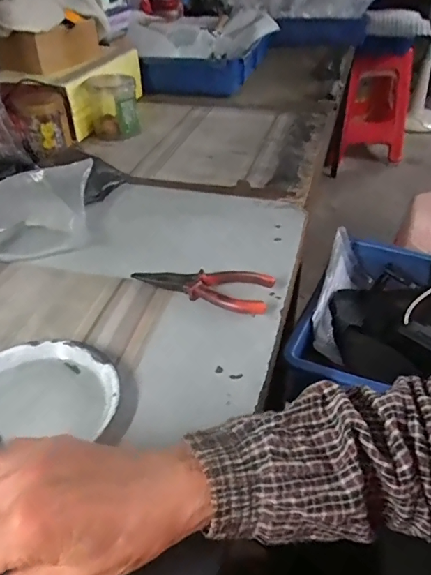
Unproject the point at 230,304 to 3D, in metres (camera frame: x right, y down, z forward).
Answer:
(0.015, 0.017, 0.451)

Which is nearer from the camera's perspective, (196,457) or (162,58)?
(196,457)

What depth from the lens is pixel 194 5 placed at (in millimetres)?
1783

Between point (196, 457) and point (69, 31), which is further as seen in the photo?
point (69, 31)

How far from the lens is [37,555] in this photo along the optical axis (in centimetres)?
20.7

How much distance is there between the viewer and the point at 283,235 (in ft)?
1.85

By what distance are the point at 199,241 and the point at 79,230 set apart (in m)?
0.16

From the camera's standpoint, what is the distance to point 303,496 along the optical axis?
0.25 m

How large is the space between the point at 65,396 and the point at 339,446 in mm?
220

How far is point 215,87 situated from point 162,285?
75.0 centimetres

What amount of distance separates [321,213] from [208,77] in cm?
81.8

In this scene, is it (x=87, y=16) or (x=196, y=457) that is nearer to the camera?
(x=196, y=457)

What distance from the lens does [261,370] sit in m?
0.39

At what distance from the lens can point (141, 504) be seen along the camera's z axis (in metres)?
0.23

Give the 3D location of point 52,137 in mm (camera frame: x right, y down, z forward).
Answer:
(-261, -241, 737)

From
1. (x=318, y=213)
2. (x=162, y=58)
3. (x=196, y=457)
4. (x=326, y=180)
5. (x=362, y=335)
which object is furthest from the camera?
(x=326, y=180)

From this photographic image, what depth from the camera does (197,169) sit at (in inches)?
28.86

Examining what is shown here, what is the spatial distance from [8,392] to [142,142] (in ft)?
1.93

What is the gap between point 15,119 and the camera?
29.28 inches

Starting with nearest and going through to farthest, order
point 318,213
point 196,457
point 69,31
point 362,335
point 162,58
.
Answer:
point 196,457 < point 362,335 < point 69,31 < point 162,58 < point 318,213

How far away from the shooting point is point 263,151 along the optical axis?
0.80m

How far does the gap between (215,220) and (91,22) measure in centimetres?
54.4

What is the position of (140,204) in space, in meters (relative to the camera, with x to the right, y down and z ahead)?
(-0.104, -0.115, 0.639)
